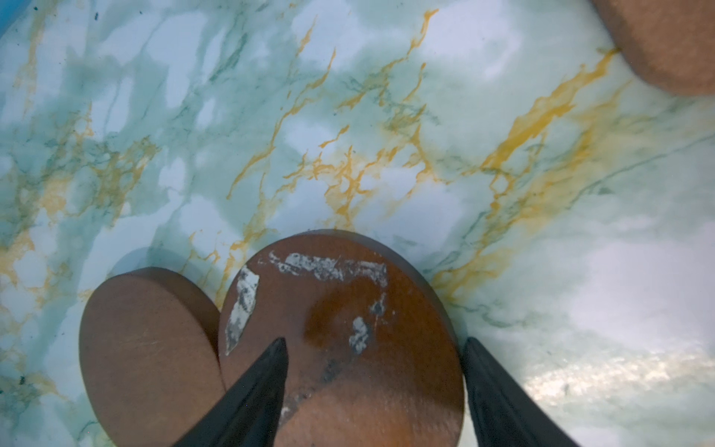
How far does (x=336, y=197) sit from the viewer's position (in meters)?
0.107

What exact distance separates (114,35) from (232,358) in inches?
6.71

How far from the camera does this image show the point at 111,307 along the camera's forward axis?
0.139 metres

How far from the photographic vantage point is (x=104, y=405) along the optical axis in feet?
0.485

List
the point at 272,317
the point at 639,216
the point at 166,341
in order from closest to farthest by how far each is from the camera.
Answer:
1. the point at 639,216
2. the point at 272,317
3. the point at 166,341

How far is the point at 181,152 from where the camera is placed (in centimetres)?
12.9

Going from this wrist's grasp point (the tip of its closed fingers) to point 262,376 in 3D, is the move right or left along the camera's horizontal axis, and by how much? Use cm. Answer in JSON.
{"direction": "left", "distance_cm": 3.3}

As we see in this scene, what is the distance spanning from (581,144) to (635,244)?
0.113ft

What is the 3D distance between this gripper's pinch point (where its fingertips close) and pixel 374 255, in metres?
0.034

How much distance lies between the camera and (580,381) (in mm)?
86

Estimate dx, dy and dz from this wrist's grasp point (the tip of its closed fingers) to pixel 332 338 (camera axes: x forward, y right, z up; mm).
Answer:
(8, -16, 1)

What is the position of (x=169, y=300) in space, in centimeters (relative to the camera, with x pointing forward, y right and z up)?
(12.6, -10.3, -4.4)

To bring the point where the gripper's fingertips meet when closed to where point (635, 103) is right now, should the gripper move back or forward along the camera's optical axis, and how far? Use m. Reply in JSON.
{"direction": "back", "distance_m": 0.018}

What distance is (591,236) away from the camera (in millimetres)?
83

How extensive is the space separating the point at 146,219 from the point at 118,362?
0.077 metres

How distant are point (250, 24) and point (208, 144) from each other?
55 mm

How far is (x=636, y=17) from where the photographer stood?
2.74 inches

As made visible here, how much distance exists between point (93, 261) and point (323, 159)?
169 mm

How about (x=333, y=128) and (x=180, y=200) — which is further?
(x=180, y=200)

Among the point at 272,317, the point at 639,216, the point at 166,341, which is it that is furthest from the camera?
the point at 166,341

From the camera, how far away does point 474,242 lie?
93 millimetres

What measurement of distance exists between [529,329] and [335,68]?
0.390 ft

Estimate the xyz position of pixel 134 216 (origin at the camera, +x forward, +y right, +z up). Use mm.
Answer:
(142, -136, -5)

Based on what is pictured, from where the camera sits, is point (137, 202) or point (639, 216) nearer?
point (639, 216)

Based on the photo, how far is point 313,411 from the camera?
0.108 meters

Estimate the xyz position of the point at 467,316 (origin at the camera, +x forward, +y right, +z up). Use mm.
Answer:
(96, 36, -39)
